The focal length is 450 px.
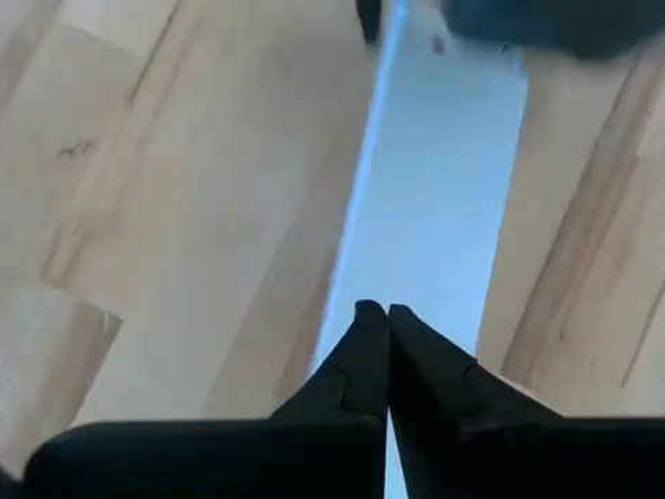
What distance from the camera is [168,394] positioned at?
0.193 m

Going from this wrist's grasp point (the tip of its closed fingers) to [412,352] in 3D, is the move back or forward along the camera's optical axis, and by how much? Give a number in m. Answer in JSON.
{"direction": "back", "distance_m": 0.031}

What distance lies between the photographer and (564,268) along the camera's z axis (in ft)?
0.662

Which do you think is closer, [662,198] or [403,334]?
[403,334]

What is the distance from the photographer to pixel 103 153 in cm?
19.9

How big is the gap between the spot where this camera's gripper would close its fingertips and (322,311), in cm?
9.1

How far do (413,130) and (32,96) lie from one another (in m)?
0.167

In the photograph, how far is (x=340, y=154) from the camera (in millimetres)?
202

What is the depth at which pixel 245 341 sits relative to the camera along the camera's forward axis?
0.195 meters

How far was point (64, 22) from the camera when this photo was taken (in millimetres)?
202

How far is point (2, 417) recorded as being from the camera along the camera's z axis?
0.190 meters

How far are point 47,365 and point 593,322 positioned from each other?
24.2cm

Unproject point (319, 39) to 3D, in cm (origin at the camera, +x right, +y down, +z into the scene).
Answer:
(-0.6, -9.6, 20.5)

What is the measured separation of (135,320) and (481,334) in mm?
152

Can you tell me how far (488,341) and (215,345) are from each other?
0.121 metres

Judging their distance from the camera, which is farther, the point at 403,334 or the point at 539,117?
the point at 539,117

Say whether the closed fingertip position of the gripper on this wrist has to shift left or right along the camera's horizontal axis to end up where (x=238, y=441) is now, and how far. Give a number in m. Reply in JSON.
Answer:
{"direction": "left", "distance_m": 0.022}

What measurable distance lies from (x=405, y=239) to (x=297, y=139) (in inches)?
2.61

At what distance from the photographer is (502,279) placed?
0.657 feet

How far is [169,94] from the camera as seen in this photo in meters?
0.202

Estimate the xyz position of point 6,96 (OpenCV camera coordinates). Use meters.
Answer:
(-0.143, -0.067, 0.199)

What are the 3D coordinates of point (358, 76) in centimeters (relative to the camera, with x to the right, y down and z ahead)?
(1.2, -7.9, 20.5)

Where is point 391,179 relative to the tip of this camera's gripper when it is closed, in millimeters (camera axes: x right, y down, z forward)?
(10, -48, 79)

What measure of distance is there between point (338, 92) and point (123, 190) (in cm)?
10.5

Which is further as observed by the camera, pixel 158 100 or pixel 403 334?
pixel 158 100
